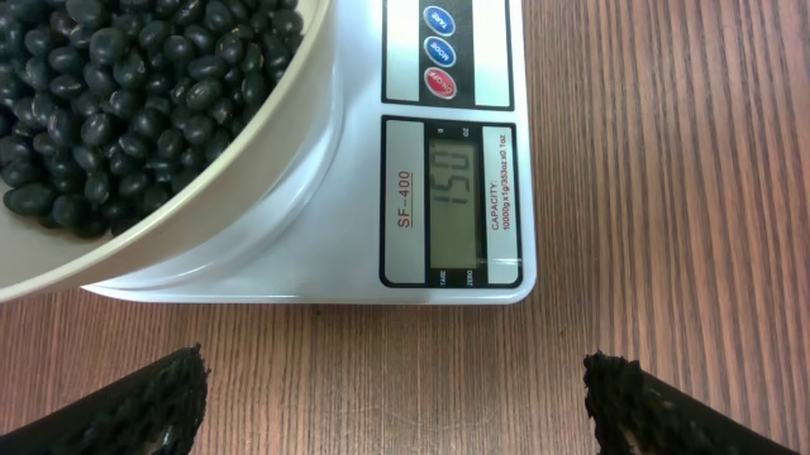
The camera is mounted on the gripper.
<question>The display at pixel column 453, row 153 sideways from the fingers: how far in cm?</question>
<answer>right 2.0</answer>
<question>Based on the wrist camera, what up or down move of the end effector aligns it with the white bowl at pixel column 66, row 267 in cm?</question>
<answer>up 3.5</answer>
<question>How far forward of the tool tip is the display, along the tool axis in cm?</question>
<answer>9.0</answer>
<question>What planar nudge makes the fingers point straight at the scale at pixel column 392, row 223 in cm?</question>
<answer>left 0.4 and up 0.5</answer>
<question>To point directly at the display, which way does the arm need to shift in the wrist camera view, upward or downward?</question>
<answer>up</answer>
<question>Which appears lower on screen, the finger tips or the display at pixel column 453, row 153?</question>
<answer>the finger tips</answer>
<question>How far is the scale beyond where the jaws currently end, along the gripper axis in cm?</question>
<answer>7.1</answer>
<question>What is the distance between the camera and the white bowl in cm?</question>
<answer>7.1</answer>
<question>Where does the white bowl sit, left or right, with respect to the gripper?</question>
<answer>left</answer>
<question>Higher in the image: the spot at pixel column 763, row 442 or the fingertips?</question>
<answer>the fingertips</answer>
